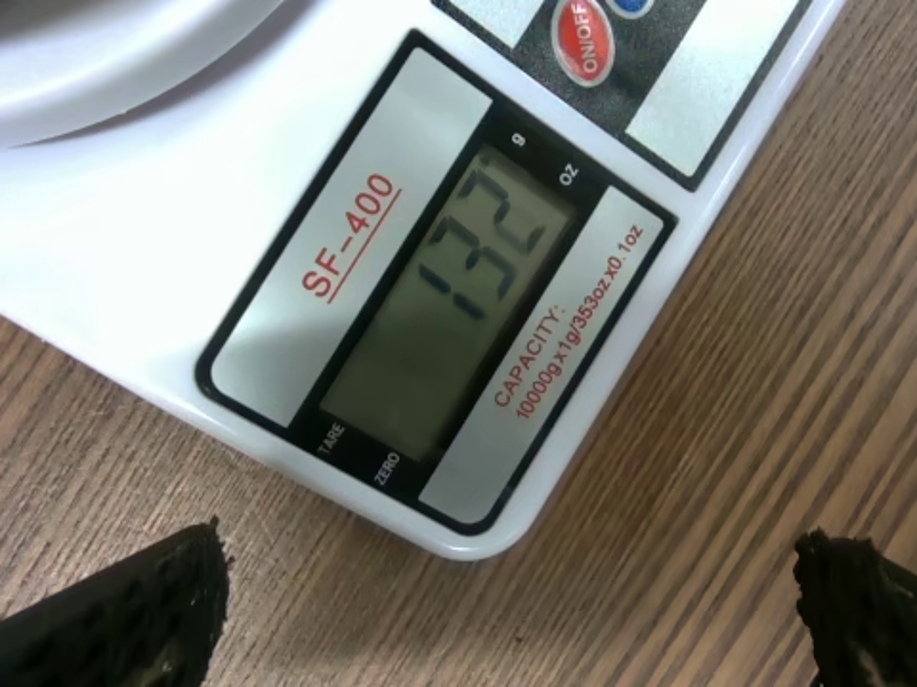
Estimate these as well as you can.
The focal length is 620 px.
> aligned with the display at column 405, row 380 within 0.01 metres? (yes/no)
No
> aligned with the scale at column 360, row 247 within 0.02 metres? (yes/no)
No
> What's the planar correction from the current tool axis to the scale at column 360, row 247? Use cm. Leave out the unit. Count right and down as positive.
-2.7, -4.2
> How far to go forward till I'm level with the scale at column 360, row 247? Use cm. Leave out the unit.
2.7
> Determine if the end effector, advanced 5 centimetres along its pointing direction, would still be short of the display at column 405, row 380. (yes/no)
No
